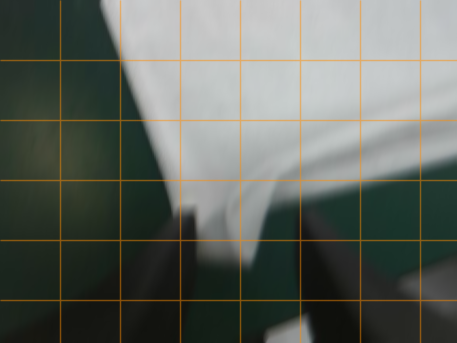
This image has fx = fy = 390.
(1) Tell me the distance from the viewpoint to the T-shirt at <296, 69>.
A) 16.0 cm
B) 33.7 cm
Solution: A)
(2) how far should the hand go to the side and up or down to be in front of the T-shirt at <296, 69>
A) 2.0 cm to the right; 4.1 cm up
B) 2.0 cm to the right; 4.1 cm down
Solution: A)
